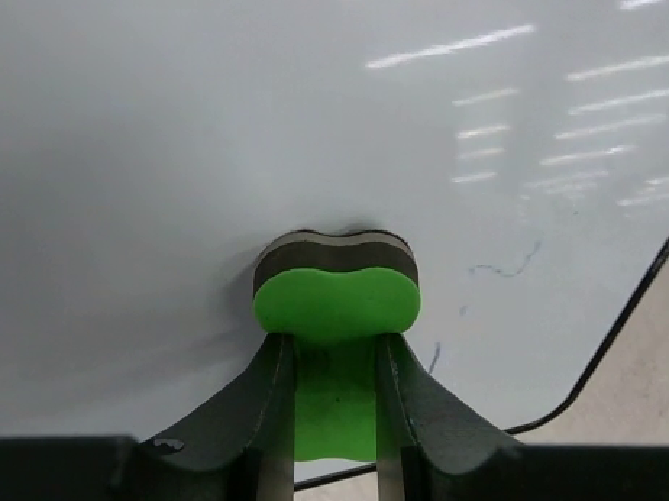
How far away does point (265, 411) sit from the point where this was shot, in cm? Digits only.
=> 8.9
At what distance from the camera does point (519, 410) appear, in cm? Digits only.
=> 22.6
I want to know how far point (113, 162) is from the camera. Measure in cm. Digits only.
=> 10.9
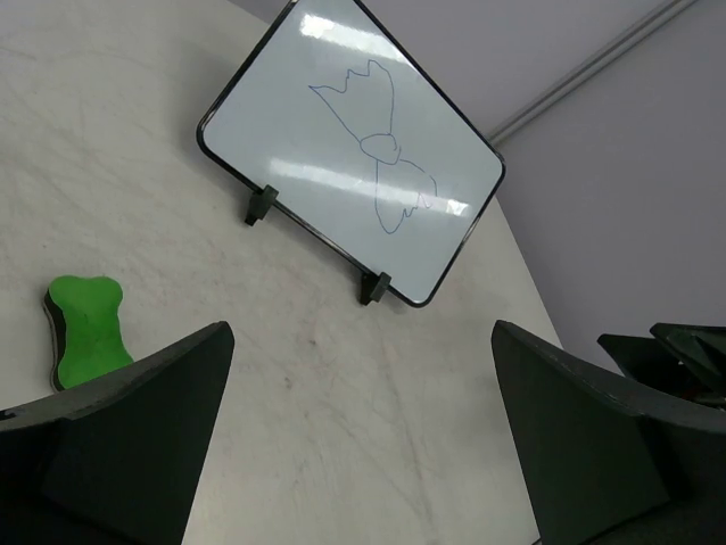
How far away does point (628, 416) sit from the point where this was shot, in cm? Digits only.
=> 7.2
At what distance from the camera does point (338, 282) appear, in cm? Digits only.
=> 45.7
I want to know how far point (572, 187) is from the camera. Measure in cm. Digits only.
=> 90.3
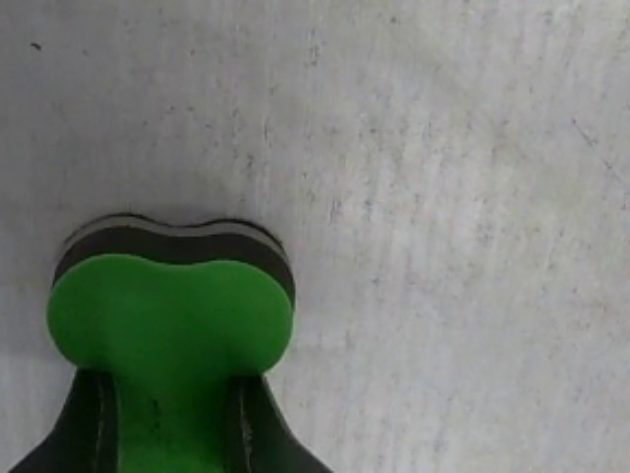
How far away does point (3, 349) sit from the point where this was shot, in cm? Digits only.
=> 14.6
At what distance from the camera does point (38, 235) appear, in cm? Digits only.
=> 13.7
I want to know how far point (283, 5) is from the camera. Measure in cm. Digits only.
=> 12.5
